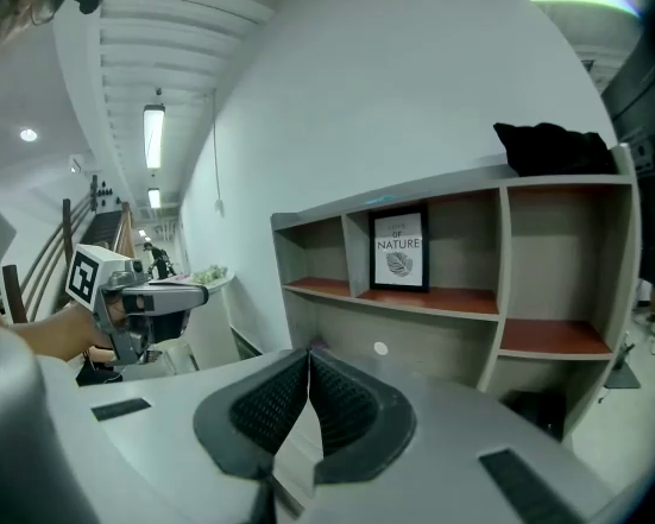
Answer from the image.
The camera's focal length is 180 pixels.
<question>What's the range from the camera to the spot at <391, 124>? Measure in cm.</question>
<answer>40 cm or so.</answer>
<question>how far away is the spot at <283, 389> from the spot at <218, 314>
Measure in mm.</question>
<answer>I get 1122 mm.</answer>
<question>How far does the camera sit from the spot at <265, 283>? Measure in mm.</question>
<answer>That's 995 mm.</answer>
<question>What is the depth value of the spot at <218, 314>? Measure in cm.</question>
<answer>Approximately 96 cm.</answer>
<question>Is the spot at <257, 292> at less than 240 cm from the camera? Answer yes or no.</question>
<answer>yes</answer>
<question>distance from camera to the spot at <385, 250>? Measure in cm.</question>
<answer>Maybe 47 cm.</answer>
